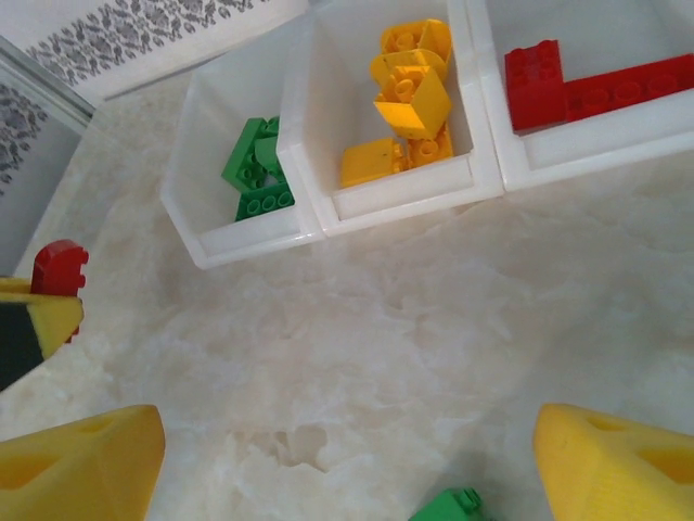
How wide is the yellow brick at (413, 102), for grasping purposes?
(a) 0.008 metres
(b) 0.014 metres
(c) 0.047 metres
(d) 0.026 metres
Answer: c
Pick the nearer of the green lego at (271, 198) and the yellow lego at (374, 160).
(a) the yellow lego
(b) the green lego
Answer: a
